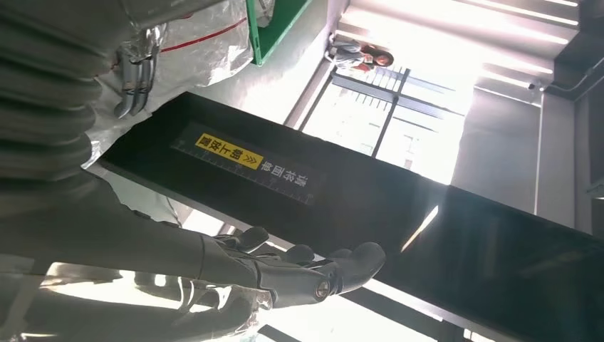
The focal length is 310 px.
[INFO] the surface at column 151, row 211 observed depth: 22 inches
